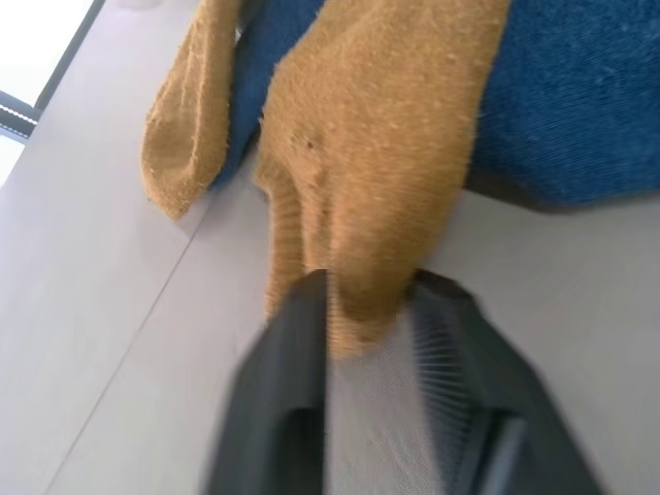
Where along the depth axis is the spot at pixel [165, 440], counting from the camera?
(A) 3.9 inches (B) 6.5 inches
B
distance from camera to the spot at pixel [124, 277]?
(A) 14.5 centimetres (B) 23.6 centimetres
B
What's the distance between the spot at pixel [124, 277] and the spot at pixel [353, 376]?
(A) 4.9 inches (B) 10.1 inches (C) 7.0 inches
C
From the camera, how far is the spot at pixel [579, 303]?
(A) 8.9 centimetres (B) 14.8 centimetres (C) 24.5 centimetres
A
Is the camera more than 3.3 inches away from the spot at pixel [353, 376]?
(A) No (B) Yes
B
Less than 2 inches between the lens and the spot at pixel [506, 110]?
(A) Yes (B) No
B
